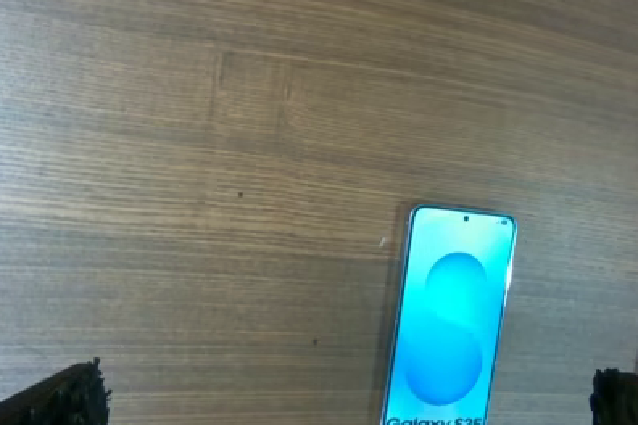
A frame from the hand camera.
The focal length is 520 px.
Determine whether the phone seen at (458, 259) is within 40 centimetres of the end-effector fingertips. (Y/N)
Y
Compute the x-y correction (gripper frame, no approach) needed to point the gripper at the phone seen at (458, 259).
5.9 centimetres right; 9.1 centimetres down
